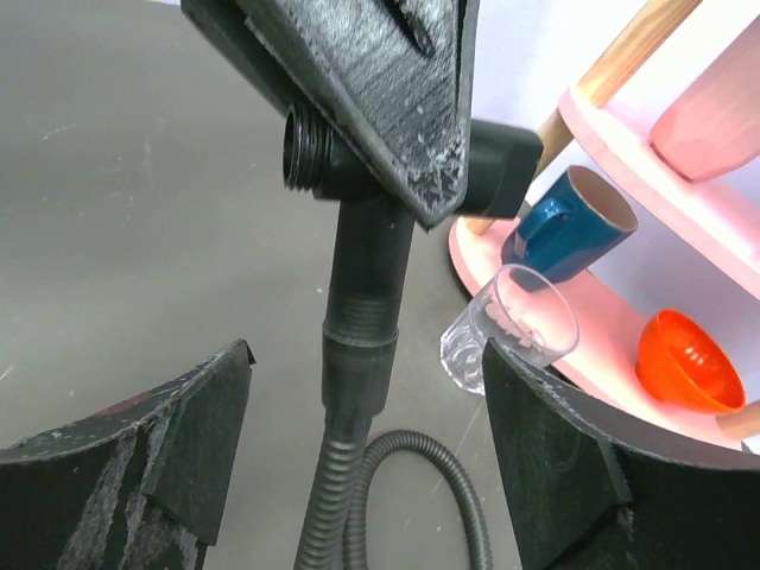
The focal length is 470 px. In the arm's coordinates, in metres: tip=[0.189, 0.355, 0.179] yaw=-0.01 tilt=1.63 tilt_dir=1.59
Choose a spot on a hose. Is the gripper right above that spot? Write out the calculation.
Hose: pixel (337, 499)
Where the gripper would land: (229, 508)
Offset right in the image ≈ 0.003 m
Offset up in the image ≈ -0.037 m
Image right, in the arm's axes = (cos(yaw), sin(yaw)) = (cos(-0.01), sin(-0.01)) = (1.000, -0.010)
Image up, in the arm's axes = (-sin(yaw), cos(yaw)) = (0.010, 1.000)
Move = offset right × image right + offset up × image up = 0.003 × (1.000, -0.010) + (-0.037) × (0.010, 1.000) = (0.003, -0.037) m
New position = tip + move = (0.189, 0.355) + (0.003, -0.037) = (0.192, 0.318) m
Length of the move = √(0.003² + (-0.037)²) = 0.037 m
Lined up (within 0.02 m)? 0.037 ≥ 0.02, so no
